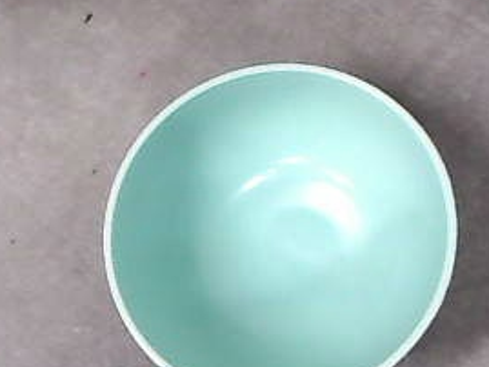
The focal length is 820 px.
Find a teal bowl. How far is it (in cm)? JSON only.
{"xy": [280, 211], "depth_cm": 33.4}
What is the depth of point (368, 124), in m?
0.293
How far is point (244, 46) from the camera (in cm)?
35.9
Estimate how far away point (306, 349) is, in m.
0.300
